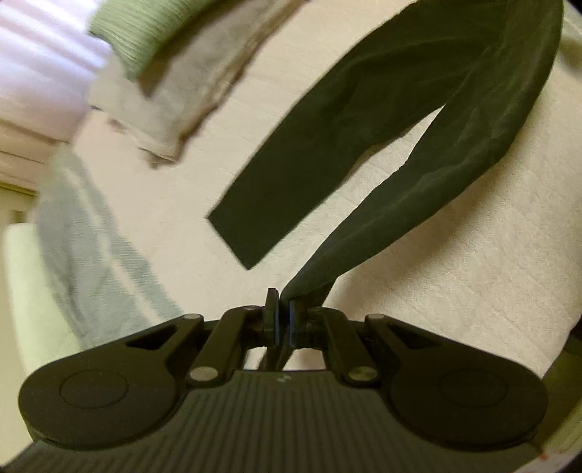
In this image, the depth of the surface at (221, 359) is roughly 6.8 centimetres.
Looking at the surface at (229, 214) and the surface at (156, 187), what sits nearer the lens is the surface at (229, 214).
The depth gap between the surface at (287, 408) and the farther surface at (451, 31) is 27.2 centimetres.
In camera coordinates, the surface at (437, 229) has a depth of 33.0 centimetres.
